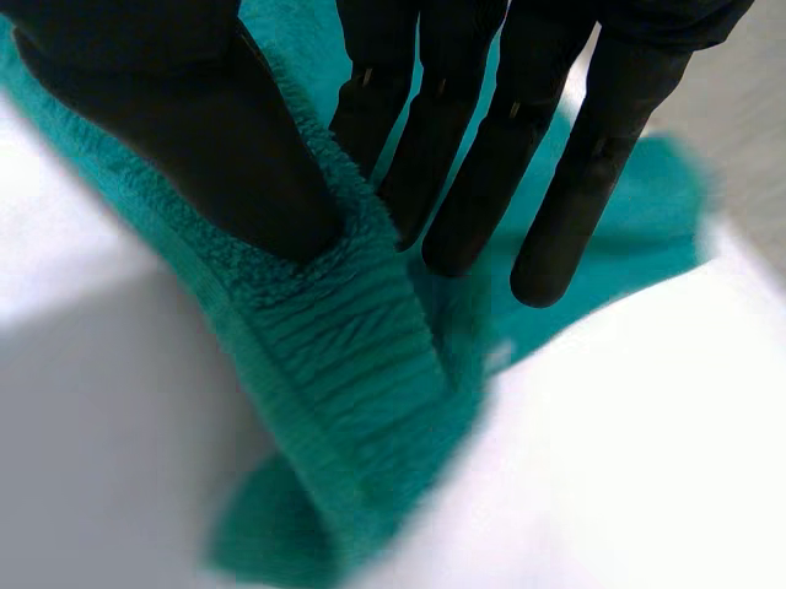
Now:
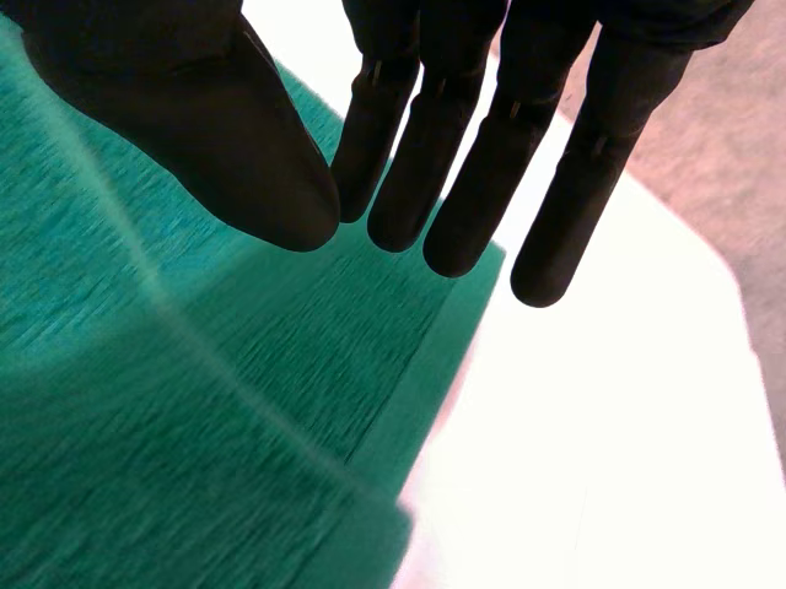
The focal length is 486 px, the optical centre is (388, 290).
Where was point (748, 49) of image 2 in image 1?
out of view
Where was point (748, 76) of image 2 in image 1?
out of view
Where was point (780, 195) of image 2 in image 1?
out of view
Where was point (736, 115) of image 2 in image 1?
out of view
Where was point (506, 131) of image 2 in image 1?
on the gripper
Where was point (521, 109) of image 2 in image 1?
on the gripper
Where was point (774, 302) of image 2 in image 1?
out of view
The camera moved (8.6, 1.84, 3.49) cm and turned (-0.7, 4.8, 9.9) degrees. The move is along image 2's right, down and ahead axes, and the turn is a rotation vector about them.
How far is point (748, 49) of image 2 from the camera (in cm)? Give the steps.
Match in image 1: out of view, so can't triangulate
Depth ≈ 43.8 cm
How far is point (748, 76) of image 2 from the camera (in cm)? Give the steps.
Match in image 1: out of view, so can't triangulate
Depth ≈ 44.6 cm
